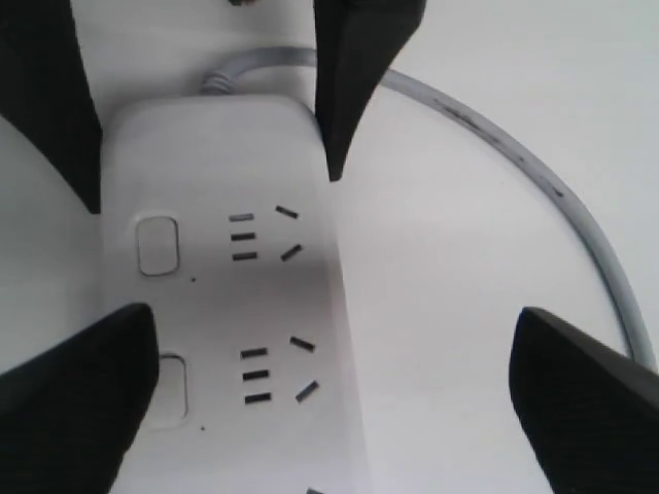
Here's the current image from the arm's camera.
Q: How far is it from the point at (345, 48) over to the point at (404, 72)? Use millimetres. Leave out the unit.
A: 81
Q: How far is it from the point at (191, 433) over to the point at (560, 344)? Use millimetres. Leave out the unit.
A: 95
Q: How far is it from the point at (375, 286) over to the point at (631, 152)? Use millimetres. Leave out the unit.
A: 132
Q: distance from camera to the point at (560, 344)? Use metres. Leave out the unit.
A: 0.099
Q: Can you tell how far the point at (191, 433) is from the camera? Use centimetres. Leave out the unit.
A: 13.6
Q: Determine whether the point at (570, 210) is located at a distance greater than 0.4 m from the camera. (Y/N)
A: N
